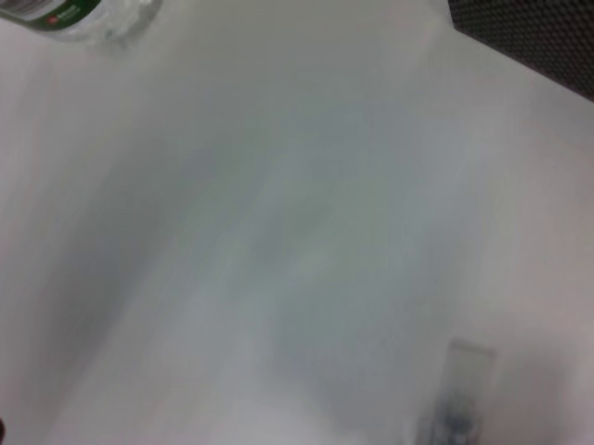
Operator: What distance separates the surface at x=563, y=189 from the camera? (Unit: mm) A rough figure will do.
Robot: 173
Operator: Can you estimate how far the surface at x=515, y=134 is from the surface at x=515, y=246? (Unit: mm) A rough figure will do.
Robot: 35
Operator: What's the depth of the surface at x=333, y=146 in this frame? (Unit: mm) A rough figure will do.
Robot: 195
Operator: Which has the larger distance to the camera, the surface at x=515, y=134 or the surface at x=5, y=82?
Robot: surface at x=5, y=82
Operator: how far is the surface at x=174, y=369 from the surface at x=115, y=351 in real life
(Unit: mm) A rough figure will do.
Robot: 27
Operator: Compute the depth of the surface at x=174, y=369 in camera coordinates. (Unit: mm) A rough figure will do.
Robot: 217
